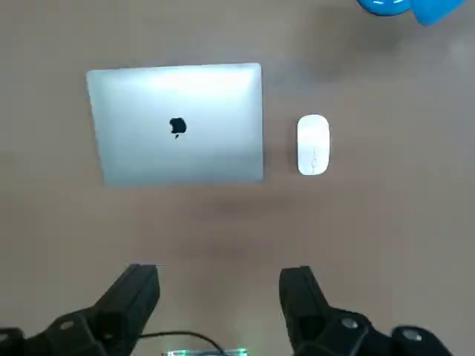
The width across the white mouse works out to 61 millimeters.
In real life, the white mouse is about 112 millimeters long.
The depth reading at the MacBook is 520 millimeters.
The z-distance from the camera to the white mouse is 526 millimeters.
